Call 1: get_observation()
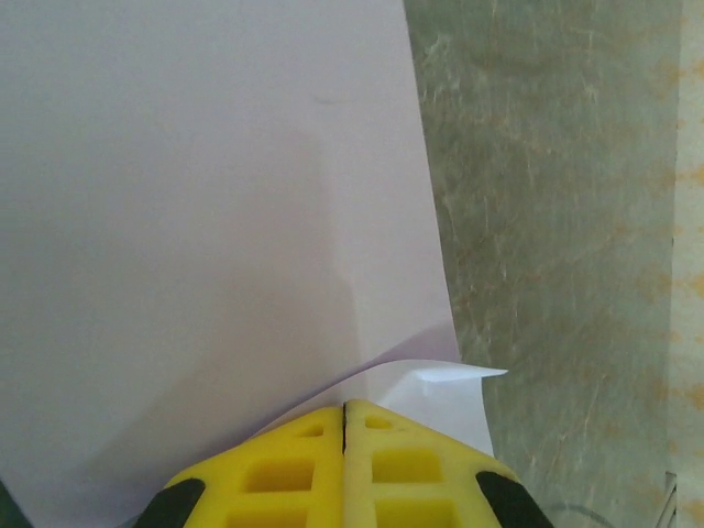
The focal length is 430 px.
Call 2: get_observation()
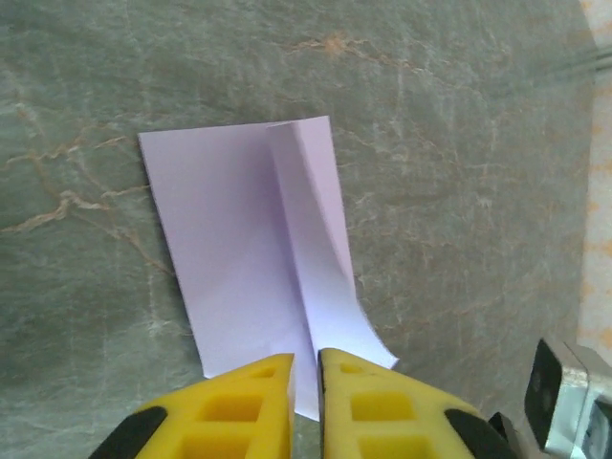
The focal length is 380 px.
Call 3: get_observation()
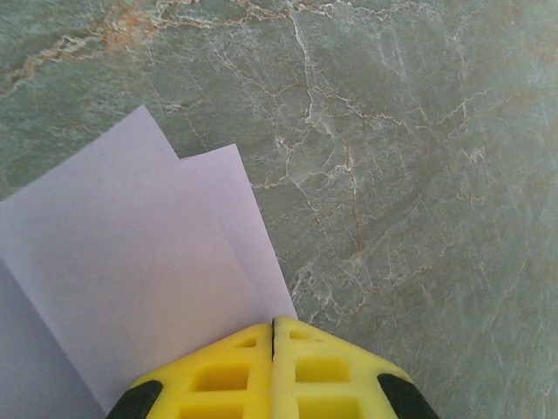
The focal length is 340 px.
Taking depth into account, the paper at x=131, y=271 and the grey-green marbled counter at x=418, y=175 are 138 millimetres apart.
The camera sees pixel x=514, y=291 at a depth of 223 millimetres.
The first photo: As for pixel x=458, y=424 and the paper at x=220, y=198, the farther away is pixel x=458, y=424.
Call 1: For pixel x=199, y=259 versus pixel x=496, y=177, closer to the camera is pixel x=199, y=259.
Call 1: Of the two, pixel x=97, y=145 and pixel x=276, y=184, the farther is pixel x=276, y=184.
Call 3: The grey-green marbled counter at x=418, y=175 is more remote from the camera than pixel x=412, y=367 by 23 millimetres.
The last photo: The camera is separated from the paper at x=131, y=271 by 75 millimetres.
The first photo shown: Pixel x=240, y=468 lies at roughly 66 millimetres from the camera.
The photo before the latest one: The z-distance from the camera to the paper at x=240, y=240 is 162 millimetres.
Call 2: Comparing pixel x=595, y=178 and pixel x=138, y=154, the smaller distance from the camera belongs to pixel x=138, y=154.
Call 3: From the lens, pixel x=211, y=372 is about 72 millimetres away.
